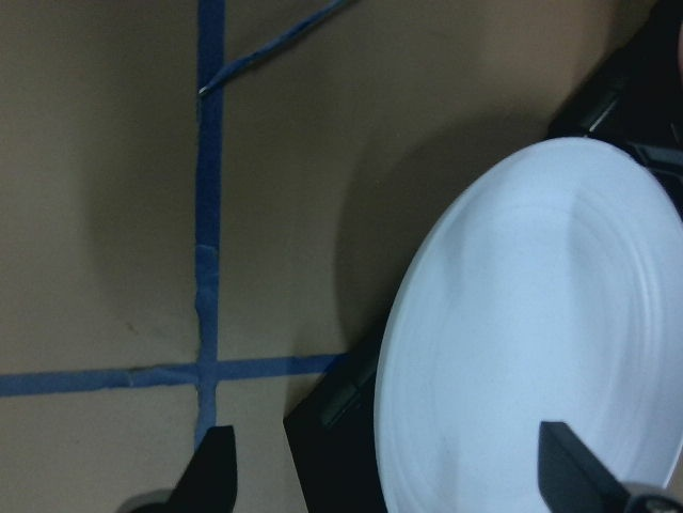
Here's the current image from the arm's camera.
Find the distance between the point at <167, 213> and the camera. In centimetres, please. Return JSON.
Answer:
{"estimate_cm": 20.1}
which one closer to camera, the point at <504, 431> or the point at <42, 25>? Return JSON.
Answer:
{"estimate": "point at <42, 25>"}
Looking at this photo, what's the depth of the point at <208, 422>? In centimetres, please. Return JSON.
Answer:
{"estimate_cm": 23.2}
How far is the point at <273, 253> from where the picture was taken? In centimetres, please. Return JSON.
Answer:
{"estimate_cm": 21.8}
The point at <504, 431> is how far from the point at <42, 25>? In centimetres, please. Return JSON.
Answer:
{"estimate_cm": 26.0}
